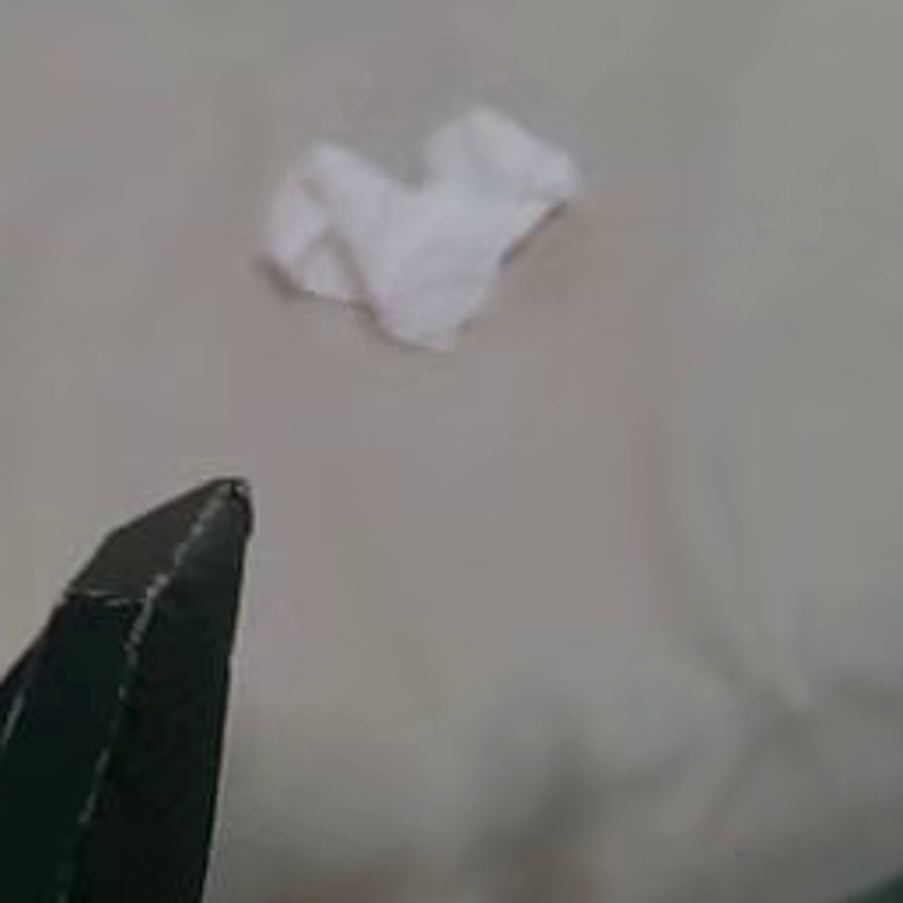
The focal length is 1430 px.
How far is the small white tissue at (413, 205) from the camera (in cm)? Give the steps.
Real span ≈ 6.0 cm
Edges: (337, 299), (492, 109)
Apparent span = √((492 − 337)² + (299 − 109)²) = 245 px
Depth = focal length × real span ÷ apparent span = 1430 × 6.0 ÷ 245 = 35.0 cm
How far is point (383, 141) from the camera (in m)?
0.346
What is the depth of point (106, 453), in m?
0.316
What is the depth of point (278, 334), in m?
0.324
